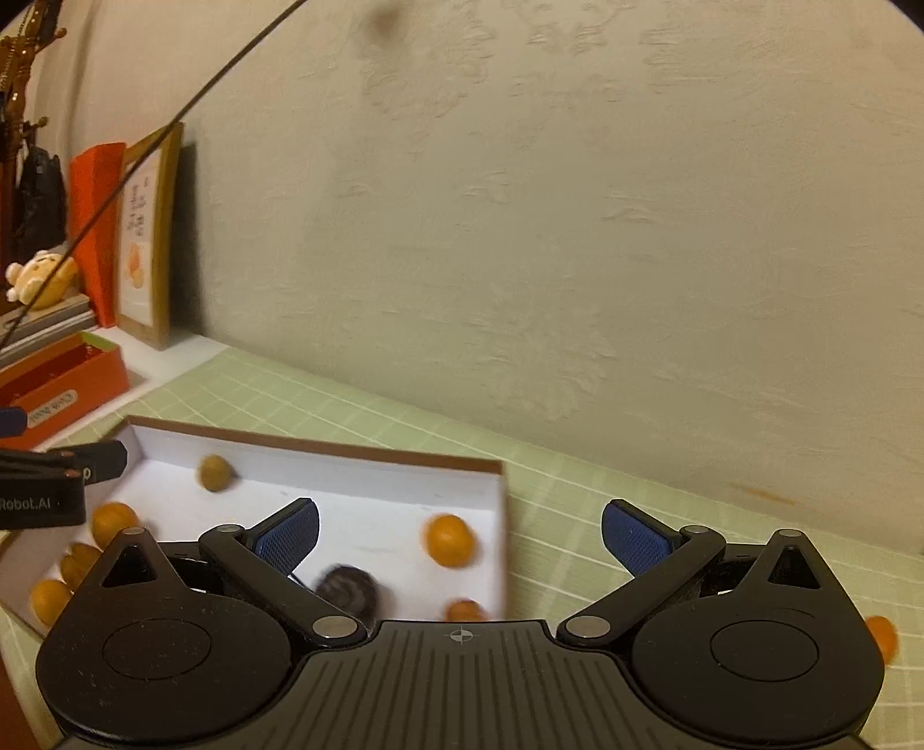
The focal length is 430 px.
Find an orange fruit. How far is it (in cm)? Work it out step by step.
Location: (447, 535)
Endpoints: (425, 540), (475, 540)
Size in pixels = 475 - 425 = 50 px
Actual size ≈ 3.1 cm
Depth = focal length × actual size / size in pixels = 430 × 3.1 / 50 = 26.7 cm
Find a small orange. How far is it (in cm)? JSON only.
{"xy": [463, 610], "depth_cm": 21.2}
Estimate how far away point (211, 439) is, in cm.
30.2
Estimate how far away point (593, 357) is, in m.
0.354
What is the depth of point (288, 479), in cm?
31.0
